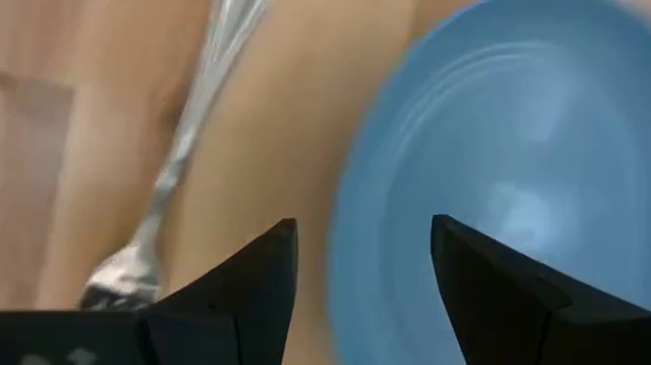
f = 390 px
> What is the separation between the fingertips and the thin silver utensil? I need it in m. Just the number.
0.097
> What is the separation between the fingertips and the plate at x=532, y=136? I need it in m. Just the number.
0.140
